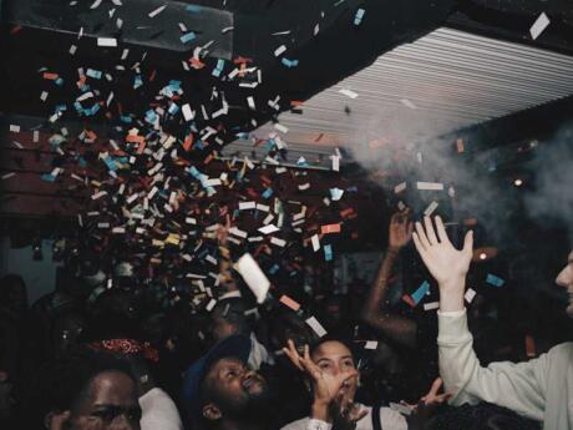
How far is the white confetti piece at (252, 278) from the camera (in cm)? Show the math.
Opposite edges: (239, 257), (266, 298)
Real size: about 37.0 cm
Apparent size = sqrt((266 - 239)^2 + (298 - 257)^2) = 49 px
Focal length: about 570 px
Distance = focal length * real size / apparent size = 570 * 37.0 / 49 = 430.4 cm
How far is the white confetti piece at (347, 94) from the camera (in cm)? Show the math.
Opposite edges: (339, 89), (357, 97)
Real size: about 12.2 cm
Apparent size = sqrt((357 - 339)^2 + (97 - 89)^2) = 20 px
Distance = focal length * real size / apparent size = 570 * 12.2 / 20 = 347.7 cm
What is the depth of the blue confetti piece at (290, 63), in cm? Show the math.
Opposite edges: (280, 61), (298, 64)
Real size: about 10.3 cm
Apparent size = sqrt((298 - 280)^2 + (64 - 61)^2) = 18 px
Distance = focal length * real size / apparent size = 570 * 10.3 / 18 = 326.2 cm
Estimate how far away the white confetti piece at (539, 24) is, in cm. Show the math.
Opposite edges: (547, 15), (530, 37)
Real size: about 12.4 cm
Apparent size = sqrt((547 - 530)^2 + (37 - 15)^2) = 28 px
Distance = focal length * real size / apparent size = 570 * 12.4 / 28 = 252.4 cm
